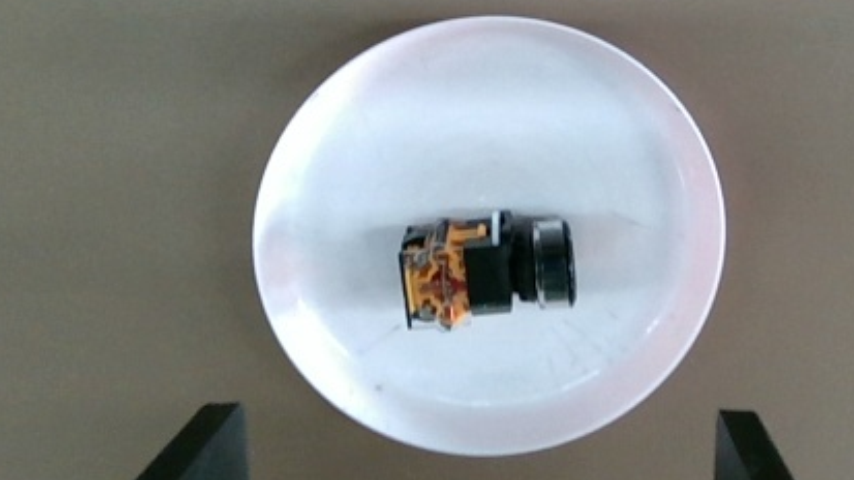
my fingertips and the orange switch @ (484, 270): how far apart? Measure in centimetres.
14.0 cm

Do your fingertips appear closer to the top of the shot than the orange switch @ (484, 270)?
no

